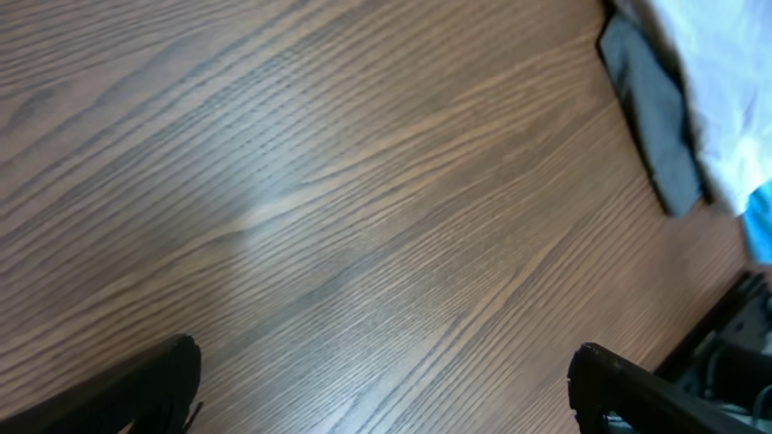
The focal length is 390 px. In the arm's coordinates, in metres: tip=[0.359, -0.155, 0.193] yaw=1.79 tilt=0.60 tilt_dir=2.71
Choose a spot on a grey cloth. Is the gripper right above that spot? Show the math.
Grey cloth: pixel (649, 94)
Where the gripper would land: (277, 267)
Error right in the picture: about 0.361 m
Error up in the picture: about 0.167 m
Picture right, in the arm's axes = (cos(yaw), sin(yaw)) = (cos(1.79), sin(1.79)) = (-0.217, 0.976)
Picture up, in the arm's axes = (-sin(yaw), cos(yaw)) = (-0.976, -0.217)
Move = error right * picture right + error up * picture up = 0.361 * (-0.217, 0.976) + 0.167 * (-0.976, -0.217) = (-0.241, 0.316) m
Target = tip + move = (0.359, -0.155) + (-0.241, 0.316) = (0.118, 0.161) m
Distance to move = sqrt((-0.241)^2 + 0.316^2) = 0.397 m
Lined up (within 0.02 m)? 0.397 >= 0.02, so no
